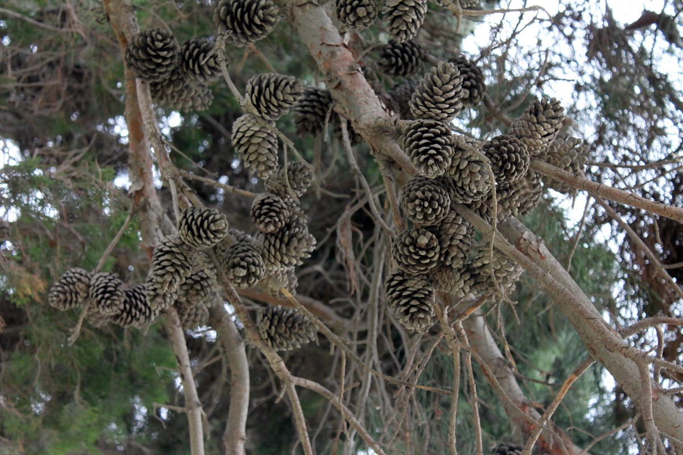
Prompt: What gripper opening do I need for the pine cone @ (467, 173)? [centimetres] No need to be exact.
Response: 5

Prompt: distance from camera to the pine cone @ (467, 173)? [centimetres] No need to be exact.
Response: 97

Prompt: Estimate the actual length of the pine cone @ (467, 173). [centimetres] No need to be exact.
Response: 7

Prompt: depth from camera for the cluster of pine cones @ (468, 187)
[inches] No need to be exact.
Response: 39

